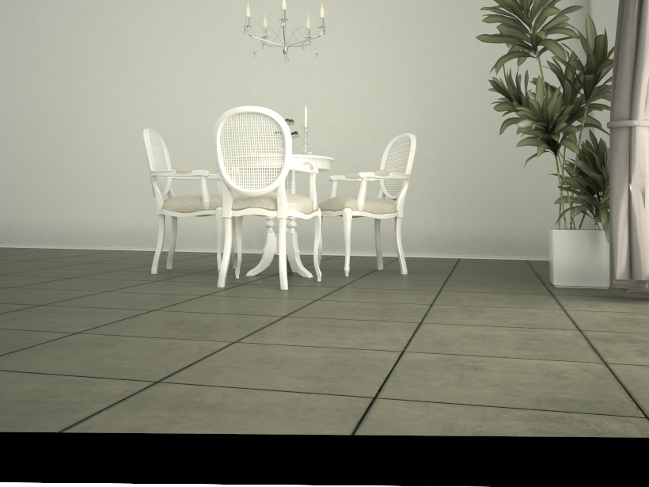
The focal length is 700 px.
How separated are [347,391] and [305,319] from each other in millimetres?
1177

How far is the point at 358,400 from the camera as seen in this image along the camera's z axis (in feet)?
5.77

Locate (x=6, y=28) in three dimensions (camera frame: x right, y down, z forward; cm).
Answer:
(-382, -257, 809)

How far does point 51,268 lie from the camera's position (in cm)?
542

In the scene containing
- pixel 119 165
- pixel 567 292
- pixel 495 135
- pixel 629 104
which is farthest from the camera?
pixel 119 165

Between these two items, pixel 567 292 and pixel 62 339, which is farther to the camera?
pixel 567 292

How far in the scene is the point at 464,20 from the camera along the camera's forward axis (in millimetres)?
6878

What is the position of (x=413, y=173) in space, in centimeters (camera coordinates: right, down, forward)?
(90, -70, 707)

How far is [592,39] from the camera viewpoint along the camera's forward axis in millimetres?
4069

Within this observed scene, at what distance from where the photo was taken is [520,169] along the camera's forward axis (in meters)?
6.83

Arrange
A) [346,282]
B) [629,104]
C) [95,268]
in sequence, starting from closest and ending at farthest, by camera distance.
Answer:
[629,104] < [346,282] < [95,268]

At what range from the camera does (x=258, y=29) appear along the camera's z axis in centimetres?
738

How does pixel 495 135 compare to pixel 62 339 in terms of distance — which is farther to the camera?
pixel 495 135

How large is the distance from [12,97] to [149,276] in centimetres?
458

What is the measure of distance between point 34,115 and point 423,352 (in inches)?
278

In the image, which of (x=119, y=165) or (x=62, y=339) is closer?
(x=62, y=339)

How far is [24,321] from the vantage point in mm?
2888

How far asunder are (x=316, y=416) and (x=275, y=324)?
4.18 ft

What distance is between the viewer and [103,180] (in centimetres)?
787

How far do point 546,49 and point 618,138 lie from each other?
1019mm

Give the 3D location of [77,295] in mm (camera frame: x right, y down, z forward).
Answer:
(-1303, 272, 3729)

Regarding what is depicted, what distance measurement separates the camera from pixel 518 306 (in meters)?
3.50

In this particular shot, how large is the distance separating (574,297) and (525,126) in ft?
3.59
